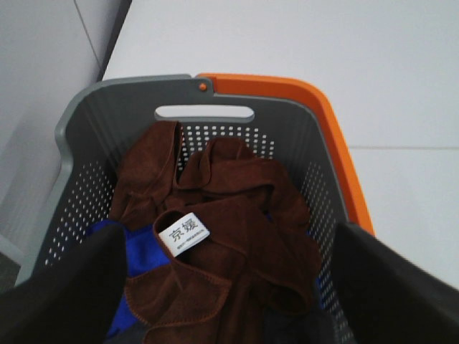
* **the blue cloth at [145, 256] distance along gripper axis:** 8 inches
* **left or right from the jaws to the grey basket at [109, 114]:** left
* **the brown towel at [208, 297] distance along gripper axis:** 4 inches
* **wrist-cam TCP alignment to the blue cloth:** left: 3 inches, down: 6 inches
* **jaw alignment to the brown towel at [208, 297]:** left: 1 inch, down: 5 inches
